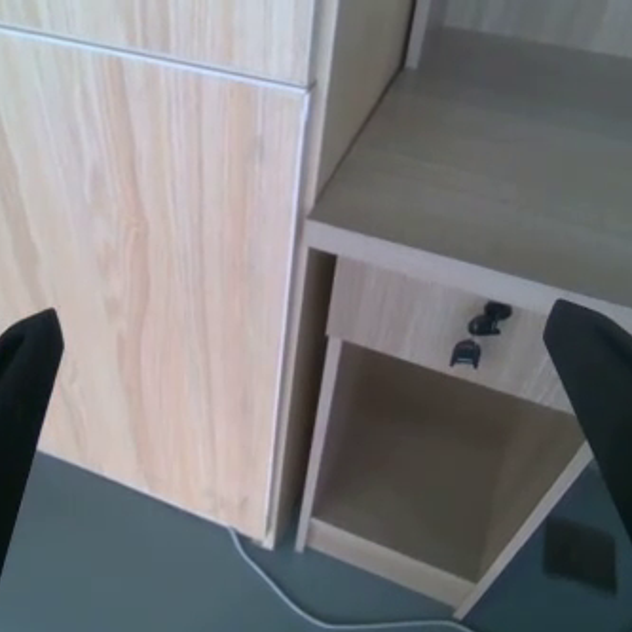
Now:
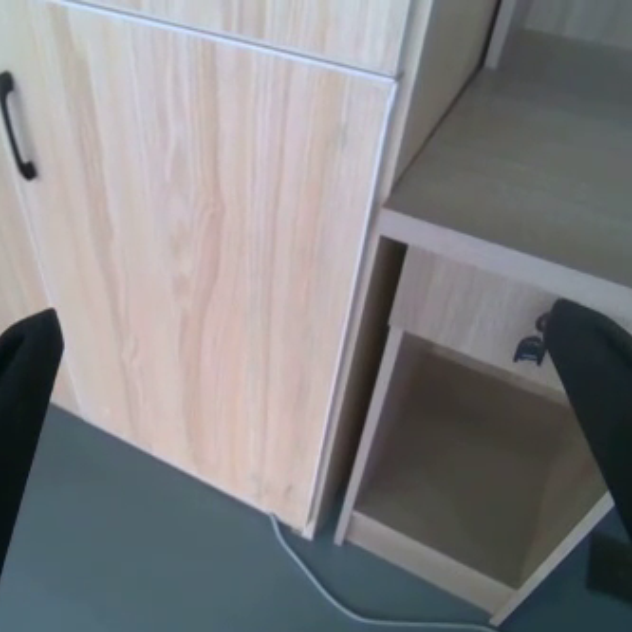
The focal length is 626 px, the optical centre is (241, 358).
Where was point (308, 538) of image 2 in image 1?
[268, 548]
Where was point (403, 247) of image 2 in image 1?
[332, 258]
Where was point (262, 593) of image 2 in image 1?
[226, 609]
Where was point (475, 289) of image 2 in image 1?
[407, 295]
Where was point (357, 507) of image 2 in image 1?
[315, 514]
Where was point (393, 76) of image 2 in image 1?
[305, 87]
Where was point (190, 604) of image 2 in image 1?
[153, 628]
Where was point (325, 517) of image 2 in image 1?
[283, 526]
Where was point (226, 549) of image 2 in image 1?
[187, 567]
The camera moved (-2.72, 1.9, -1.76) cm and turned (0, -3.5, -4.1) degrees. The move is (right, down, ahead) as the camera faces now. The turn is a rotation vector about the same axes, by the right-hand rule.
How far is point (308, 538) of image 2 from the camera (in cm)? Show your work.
In image 1: (268, 548)
Lens distortion: small
With the camera's turn undone = (268, 548) rotated by (0, 3.5, 4.1) degrees = (293, 552)
Shift in x = 293 - 308 = -15 px
Pixels from centre = 293 - 241 = 52 px
Depth = (focal length * move right - pixels from centre * move ahead) / shift = (626 * (-2.72) - 52 * (-1.76)) / (-15) = (-1702.72 - (-91.52)) / (-15) = -1611.2 / (-15) = 107.4 cm
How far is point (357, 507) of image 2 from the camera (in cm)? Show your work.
In image 1: (315, 514)
Lens distortion: small
With the camera's turn undone = (315, 514) rotated by (0, 3.5, 4.1) degrees = (343, 522)
Shift in y = 522 - 507 = 15 px
Pixels from centre = 522 - 358 = 164 px
Depth = (focal length * move down - pixels from centre * move ahead) / shift = (626 * 1.9 - 164 * (-1.76)) / 15 = (1189.4 - (-288.64)) / 15 = 1478.04 / 15 = 98.5 cm
